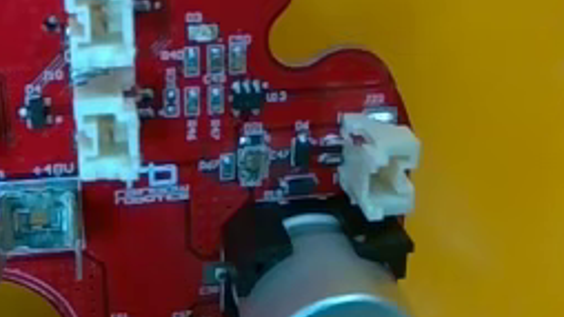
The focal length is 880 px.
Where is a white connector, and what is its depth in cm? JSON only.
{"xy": [376, 165], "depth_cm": 8.9}
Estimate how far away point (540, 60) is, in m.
0.101
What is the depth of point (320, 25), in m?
0.096
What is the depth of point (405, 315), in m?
0.087
